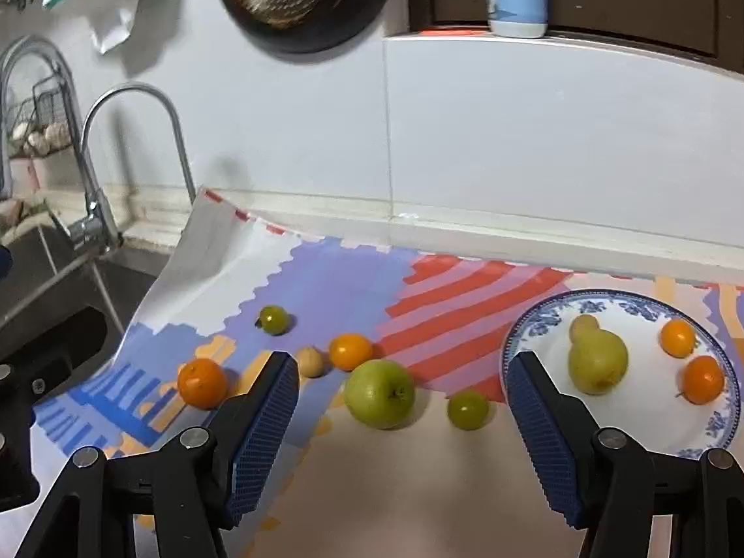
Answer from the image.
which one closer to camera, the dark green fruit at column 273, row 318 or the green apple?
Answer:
green apple
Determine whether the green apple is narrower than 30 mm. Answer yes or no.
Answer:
no
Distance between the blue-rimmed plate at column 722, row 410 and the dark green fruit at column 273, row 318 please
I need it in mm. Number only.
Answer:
398
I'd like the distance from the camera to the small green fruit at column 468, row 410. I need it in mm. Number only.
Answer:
255
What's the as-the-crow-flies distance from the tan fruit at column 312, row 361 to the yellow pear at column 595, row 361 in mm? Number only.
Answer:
216
